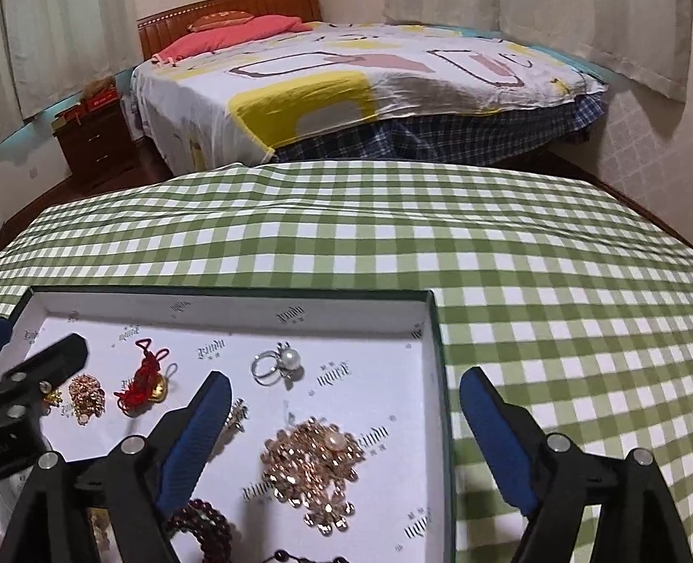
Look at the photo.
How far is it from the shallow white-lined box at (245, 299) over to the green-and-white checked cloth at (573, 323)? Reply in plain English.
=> Taking depth into account, the shallow white-lined box at (245, 299) and the green-and-white checked cloth at (573, 323) are 8.2 inches apart.
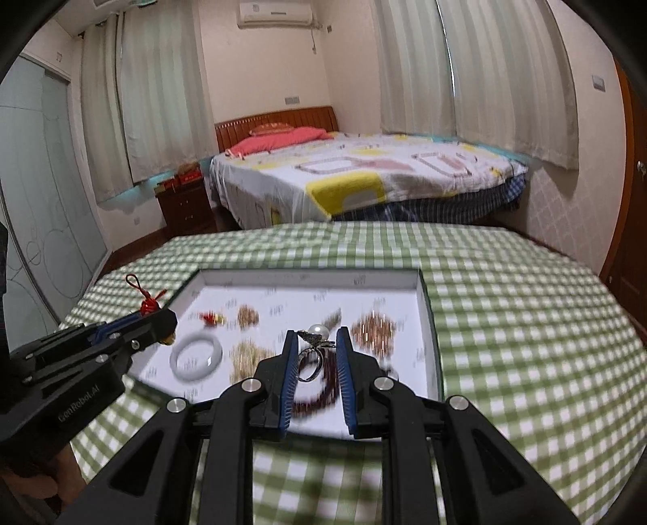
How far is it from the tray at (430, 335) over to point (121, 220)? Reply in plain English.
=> Taking depth into account, the tray at (430, 335) and point (121, 220) are 108.2 inches apart.
